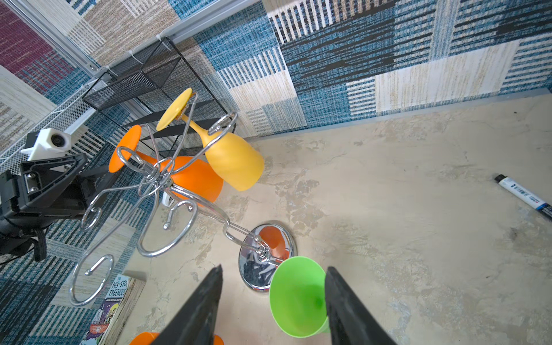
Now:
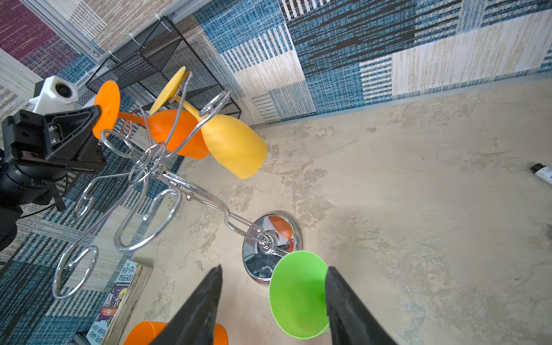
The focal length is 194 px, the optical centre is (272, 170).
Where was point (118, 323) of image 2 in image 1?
[109, 339]
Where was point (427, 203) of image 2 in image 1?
[409, 211]
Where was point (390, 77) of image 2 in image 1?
[374, 96]
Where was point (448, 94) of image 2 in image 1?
[425, 112]
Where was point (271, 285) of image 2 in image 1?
[271, 289]
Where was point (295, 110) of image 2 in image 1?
[287, 124]
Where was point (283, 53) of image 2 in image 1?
[276, 72]
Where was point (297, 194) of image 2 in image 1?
[290, 204]
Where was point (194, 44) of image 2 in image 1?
[192, 62]
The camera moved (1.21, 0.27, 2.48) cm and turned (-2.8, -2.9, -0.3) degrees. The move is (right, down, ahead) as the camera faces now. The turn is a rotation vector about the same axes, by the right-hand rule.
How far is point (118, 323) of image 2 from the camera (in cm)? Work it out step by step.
Match in image 1: (109, 339)
Lens distortion: small, but non-square pixels can throw off triangulation
Depth ≈ 51.9 cm
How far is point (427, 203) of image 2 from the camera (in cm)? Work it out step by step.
Match in image 1: (409, 211)
Lens distortion: small
Without the rotation = (409, 211) rotated by (2.8, 2.9, 0.3) degrees = (423, 203)
Parallax in x = 423 - 427 = -4 px, too small to triangulate
Depth ≈ 35.5 cm
